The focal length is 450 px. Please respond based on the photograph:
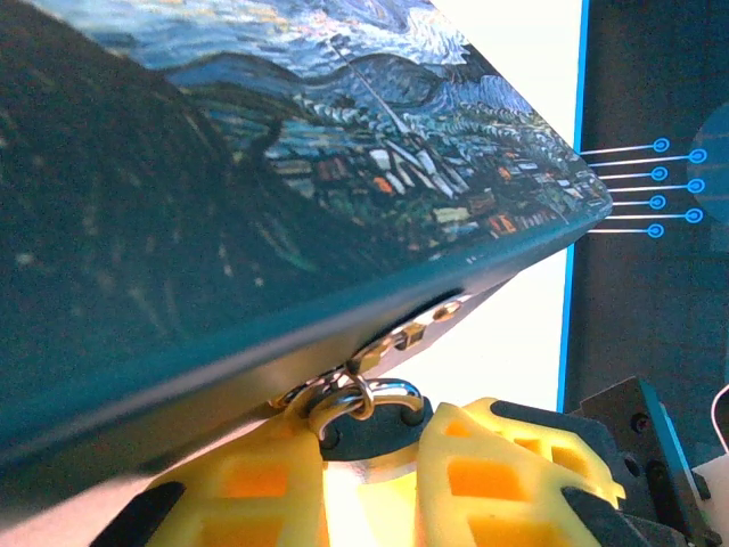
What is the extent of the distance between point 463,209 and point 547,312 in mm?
495

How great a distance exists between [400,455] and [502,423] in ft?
0.210

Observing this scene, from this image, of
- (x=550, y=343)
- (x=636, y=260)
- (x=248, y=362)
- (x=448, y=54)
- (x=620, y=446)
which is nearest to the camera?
(x=248, y=362)

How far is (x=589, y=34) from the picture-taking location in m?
0.628

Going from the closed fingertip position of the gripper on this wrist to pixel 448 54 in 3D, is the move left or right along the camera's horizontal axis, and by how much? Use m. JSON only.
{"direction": "right", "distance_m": 0.019}

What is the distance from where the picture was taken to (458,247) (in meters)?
0.065

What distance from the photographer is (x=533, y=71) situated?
450 mm

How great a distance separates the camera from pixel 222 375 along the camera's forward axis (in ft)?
0.141

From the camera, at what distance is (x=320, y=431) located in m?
0.076

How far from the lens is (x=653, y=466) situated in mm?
133

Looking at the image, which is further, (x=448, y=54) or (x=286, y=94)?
(x=448, y=54)

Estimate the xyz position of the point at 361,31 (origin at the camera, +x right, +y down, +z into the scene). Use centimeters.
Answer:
(-0.1, -4.8, 8.7)

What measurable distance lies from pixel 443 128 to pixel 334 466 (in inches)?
2.45

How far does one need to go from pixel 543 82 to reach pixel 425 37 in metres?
0.439

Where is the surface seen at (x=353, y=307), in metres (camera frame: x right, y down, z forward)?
(-0.001, 0.004, 0.052)

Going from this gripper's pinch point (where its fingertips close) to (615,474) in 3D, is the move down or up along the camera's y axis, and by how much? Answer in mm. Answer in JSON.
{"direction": "down", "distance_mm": 23}

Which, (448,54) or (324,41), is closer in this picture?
(324,41)

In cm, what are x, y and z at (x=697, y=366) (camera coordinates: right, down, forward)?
(40.3, 11.3, 53.0)

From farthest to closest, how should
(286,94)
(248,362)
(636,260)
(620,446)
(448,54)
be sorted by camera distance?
(636,260), (620,446), (448,54), (286,94), (248,362)

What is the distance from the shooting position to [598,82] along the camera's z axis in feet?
2.025

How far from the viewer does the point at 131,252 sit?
0.042m

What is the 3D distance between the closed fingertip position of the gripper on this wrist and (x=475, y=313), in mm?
296

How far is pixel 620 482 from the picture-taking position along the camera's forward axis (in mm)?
123

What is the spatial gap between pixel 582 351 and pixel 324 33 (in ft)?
2.086

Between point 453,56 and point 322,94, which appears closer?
point 322,94

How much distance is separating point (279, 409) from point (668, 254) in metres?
0.622

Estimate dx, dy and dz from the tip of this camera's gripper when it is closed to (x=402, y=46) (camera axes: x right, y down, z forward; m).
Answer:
(0.007, -0.082, 0.001)
